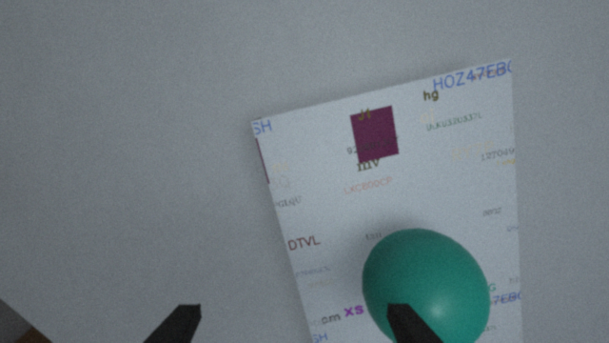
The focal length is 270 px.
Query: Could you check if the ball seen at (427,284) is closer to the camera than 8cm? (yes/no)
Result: No.
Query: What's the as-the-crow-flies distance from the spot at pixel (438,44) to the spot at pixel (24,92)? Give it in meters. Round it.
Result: Roughly 0.25m.
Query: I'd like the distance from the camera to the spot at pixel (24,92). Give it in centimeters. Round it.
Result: Roughly 16cm.
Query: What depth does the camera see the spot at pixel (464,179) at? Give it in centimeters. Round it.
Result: Roughly 15cm.
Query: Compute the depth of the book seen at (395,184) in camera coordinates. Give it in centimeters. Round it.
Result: Roughly 15cm.
